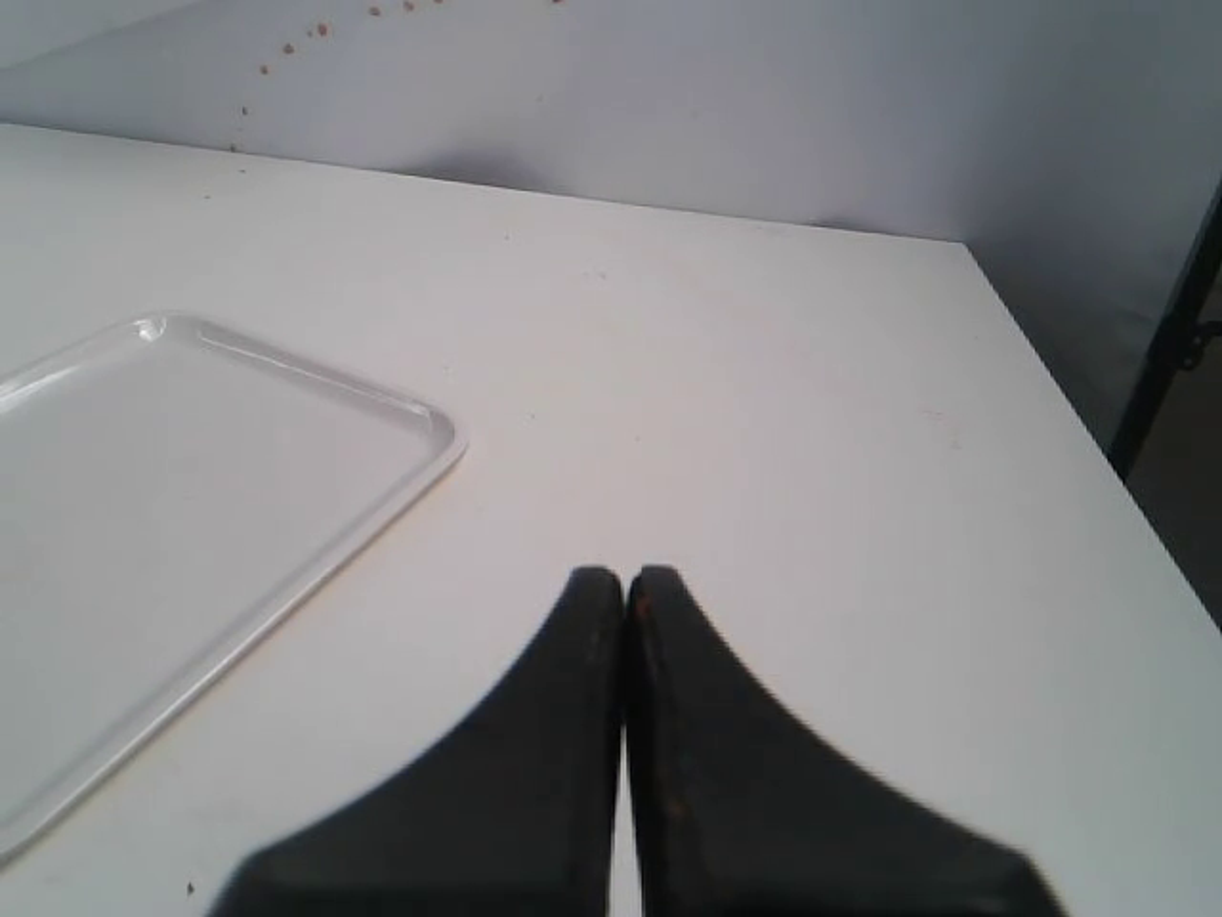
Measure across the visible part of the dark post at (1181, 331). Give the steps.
True size ≈ 4.0 cm
Endpoints: (1160, 323), (1207, 343)
Size in the image = √((1207 - 1160)² + (343 - 323)²) = 51 px
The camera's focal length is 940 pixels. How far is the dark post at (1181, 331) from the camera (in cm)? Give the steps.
Depth = focal length × true size / size in the image = 940 × 4.0 / 51 = 73.7 cm
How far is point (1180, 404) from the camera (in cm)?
86.6
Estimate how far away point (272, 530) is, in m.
0.377
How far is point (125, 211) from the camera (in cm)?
60.5
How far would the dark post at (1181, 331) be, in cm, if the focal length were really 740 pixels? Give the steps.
Depth = focal length × true size / size in the image = 740 × 4.0 / 51 = 58.0 cm
